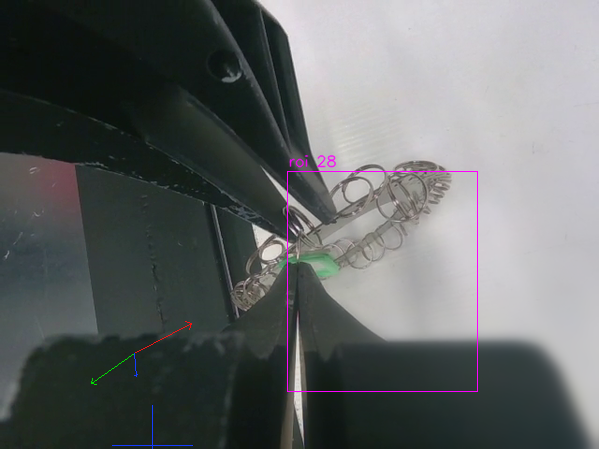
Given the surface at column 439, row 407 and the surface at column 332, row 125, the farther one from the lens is the surface at column 332, row 125.
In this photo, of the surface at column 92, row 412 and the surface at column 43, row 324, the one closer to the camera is the surface at column 92, row 412.
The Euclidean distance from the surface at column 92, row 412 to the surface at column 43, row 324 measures 404 mm.
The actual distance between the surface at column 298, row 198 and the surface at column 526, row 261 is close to 208 mm.
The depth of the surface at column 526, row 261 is 260 mm.
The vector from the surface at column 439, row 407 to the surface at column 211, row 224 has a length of 309 mm.
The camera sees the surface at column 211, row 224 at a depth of 325 mm.
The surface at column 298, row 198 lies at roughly 137 mm from the camera.
